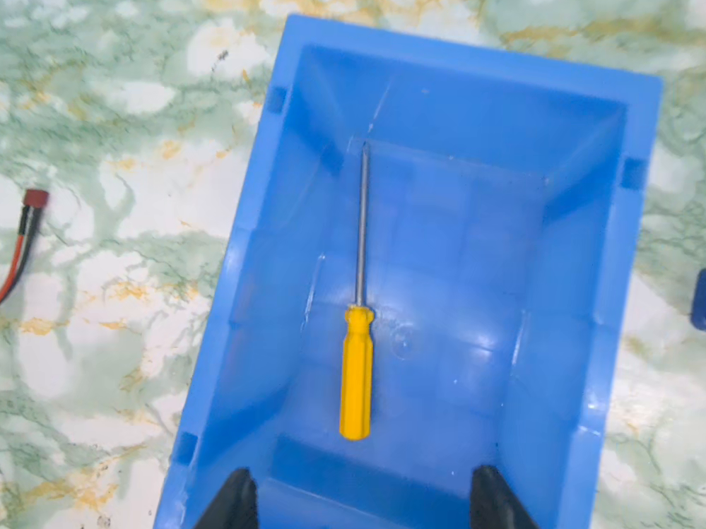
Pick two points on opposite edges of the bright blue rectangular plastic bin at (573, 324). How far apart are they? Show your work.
True size ≈ 14.9 cm
Opposite edges: (212, 308), (612, 377)
Size in pixels = √((612 − 212)² + (377 − 308)²) = 406 px
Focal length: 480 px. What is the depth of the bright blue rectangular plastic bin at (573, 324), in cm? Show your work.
Depth = focal length × true size / size in pixels = 480 × 14.9 / 406 = 17.6 cm
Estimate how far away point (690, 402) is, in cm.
26.2
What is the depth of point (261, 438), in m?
0.26
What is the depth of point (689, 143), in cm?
28.0
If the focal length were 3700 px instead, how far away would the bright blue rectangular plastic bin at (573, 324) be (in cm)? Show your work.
Depth = focal length × true size / size in pixels = 3700 × 14.9 / 406 = 135.8 cm
